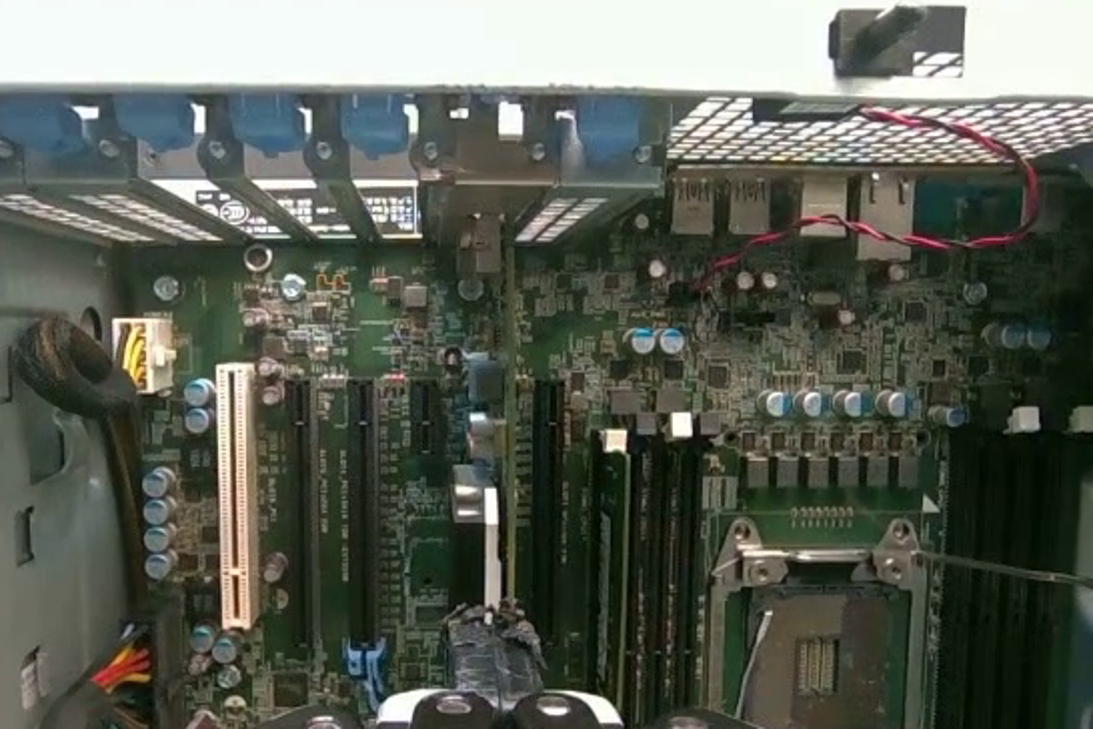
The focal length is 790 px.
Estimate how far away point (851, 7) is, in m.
0.111
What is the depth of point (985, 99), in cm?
11.3
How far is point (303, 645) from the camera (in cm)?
26.3
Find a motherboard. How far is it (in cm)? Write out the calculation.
Position in the image: (627, 437)
Edge pixels: (143, 445), (954, 489)
Size in the image = √((954 - 143)² + (489 - 445)²) = 812 px
Actual size ≈ 27.7 cm
Distance from the camera = focal length × actual size / size in the image = 790 × 27.7 / 812 = 26.9 cm
